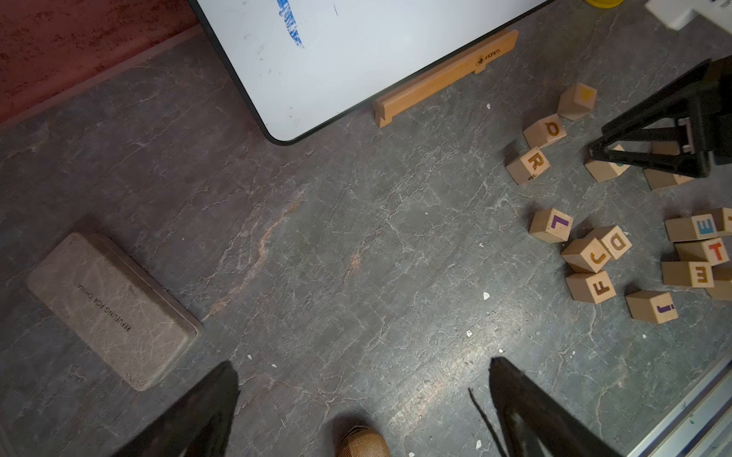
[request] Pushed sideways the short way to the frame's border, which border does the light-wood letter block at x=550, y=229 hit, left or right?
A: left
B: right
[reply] B
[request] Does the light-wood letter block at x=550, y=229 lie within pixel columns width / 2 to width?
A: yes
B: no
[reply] A
